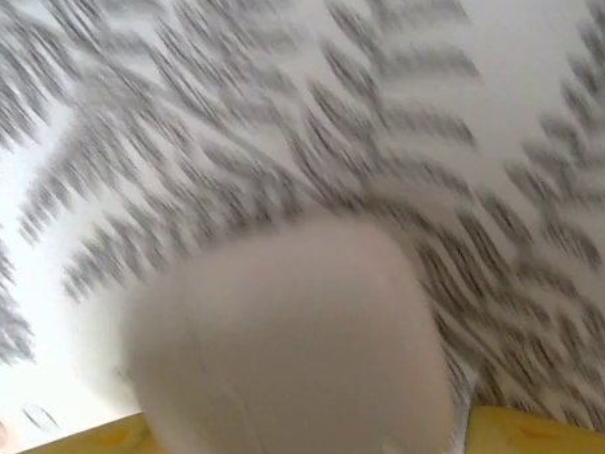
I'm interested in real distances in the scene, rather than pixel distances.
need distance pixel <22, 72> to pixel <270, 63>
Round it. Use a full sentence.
In the real scene, pixel <22, 72> and pixel <270, 63> are separated by 4 centimeters, point to point.
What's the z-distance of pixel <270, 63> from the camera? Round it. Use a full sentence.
Pixel <270, 63> sits 8 centimeters from the camera.
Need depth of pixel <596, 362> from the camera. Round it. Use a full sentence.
The camera's distance to pixel <596, 362> comes out to 8 centimeters.
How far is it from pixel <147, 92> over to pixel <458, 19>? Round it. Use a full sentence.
Pixel <147, 92> and pixel <458, 19> sit about 5 centimeters from each other.
